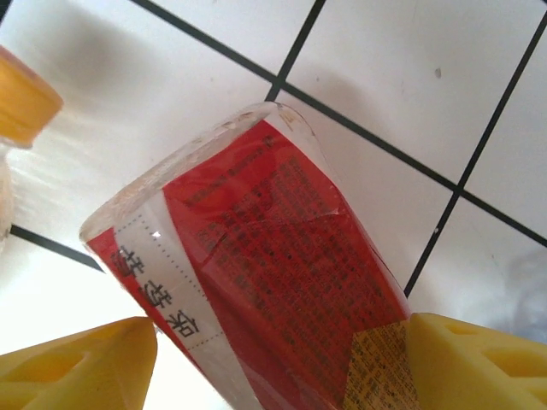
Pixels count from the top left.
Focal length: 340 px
The spot at (29,237) lies at roughly 12.8cm from the camera.
When the spot at (461,21) and the spot at (437,394) are compared by distance to the camera, the closer is the spot at (437,394).
Of the spot at (510,358) and the spot at (329,114), the lower depth value goes to the spot at (510,358).
From the viewpoint of this photo, the spot at (293,276) is 8.1cm away.
The spot at (470,226) is at a depth of 16.5cm.
distance from the spot at (329,114) to the spot at (510,358) is roughly 10.8cm
The distance of the spot at (293,276) from the spot at (470,226) is about 12.4cm.
